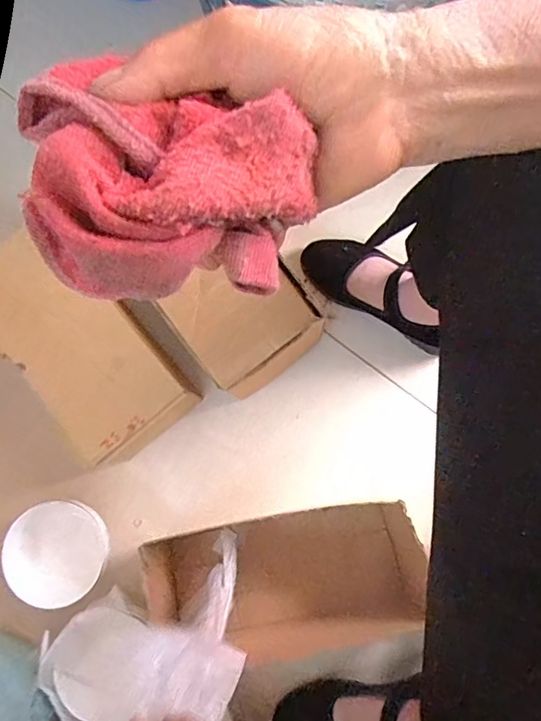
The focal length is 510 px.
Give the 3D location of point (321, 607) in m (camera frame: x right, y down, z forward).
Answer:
(0.060, 0.293, 0.610)

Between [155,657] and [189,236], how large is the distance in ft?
1.351

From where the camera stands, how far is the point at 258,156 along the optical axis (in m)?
0.176

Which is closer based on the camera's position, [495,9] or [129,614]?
[495,9]

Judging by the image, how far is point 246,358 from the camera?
542mm

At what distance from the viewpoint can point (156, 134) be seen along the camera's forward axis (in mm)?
182

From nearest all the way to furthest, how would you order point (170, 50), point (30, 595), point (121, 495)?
1. point (170, 50)
2. point (30, 595)
3. point (121, 495)

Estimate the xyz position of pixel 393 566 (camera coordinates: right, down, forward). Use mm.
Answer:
(148, 250, 622)

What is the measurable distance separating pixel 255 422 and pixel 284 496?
9.9cm

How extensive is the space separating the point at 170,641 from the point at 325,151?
44.5cm

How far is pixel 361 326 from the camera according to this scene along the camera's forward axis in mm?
684

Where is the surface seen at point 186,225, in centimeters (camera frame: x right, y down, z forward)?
(-2.7, -4.4, 16.8)

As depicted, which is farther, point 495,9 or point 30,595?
point 30,595

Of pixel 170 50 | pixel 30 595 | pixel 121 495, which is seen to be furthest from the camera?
pixel 121 495

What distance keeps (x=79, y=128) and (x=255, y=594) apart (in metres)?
0.564

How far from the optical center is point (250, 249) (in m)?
0.194

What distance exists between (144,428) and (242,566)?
0.216m

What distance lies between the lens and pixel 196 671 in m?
0.454

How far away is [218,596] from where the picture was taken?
1.783 ft

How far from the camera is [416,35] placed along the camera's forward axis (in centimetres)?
17.8

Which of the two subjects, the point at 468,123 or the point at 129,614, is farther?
the point at 129,614

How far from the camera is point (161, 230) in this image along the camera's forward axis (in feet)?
0.551

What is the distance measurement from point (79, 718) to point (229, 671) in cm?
21.5
